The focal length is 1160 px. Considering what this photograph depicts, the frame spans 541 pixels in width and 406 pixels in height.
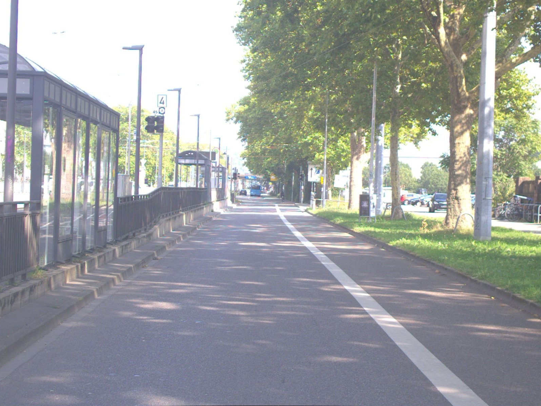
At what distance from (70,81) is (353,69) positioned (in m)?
34.5

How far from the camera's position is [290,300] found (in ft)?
50.6

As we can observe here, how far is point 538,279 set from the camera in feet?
56.3

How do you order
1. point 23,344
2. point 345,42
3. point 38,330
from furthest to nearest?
point 345,42 → point 38,330 → point 23,344

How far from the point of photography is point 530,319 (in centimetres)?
1355

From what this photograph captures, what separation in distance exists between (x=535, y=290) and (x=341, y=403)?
7708 millimetres

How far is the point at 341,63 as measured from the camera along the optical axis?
5039 cm

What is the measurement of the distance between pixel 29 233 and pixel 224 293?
11.6ft

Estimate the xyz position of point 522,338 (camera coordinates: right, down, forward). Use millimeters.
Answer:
(2573, 1368, 11867)

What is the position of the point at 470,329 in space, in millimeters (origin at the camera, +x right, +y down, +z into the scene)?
(2169, 1362, 12606)

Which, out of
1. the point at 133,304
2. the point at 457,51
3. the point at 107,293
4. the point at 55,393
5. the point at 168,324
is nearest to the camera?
the point at 55,393

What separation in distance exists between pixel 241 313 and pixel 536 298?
12.9 feet

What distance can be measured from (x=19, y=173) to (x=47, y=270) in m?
1.39

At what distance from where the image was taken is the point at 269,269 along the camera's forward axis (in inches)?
826

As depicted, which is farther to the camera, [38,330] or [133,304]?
[133,304]

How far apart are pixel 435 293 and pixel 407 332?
447 cm

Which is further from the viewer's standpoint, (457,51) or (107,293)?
(457,51)

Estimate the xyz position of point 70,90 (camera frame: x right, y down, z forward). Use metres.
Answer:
(-2.79, -1.56, 16.07)

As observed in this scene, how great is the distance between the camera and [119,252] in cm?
2114

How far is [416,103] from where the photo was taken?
49.6m

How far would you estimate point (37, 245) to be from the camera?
13963 mm

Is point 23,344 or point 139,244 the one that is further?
point 139,244

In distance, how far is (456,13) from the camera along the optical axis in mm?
37153
